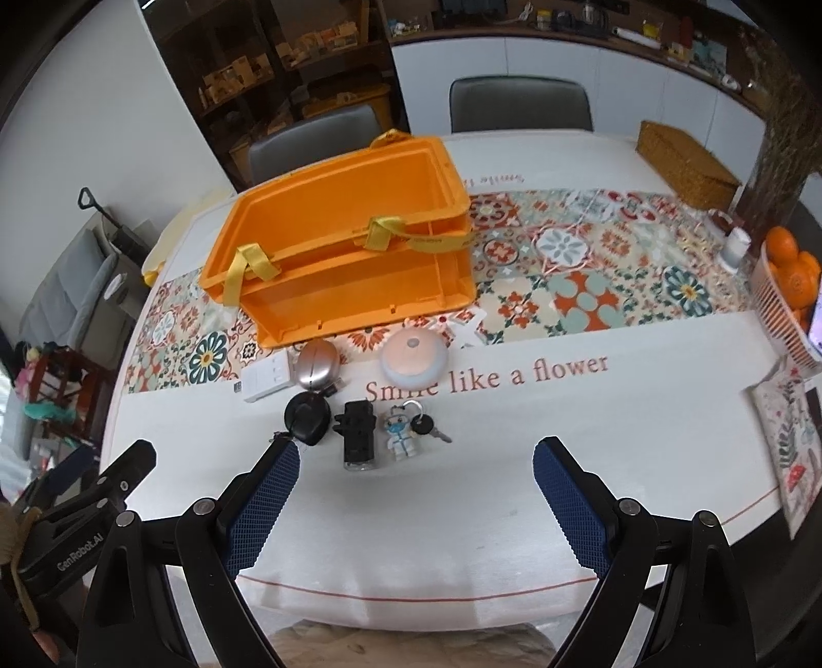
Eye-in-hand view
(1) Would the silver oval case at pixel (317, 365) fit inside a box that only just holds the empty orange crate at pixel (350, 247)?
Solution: yes
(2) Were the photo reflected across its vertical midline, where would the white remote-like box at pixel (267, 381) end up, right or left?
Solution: right
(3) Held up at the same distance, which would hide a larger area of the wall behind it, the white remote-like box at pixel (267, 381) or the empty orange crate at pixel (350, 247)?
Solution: the empty orange crate
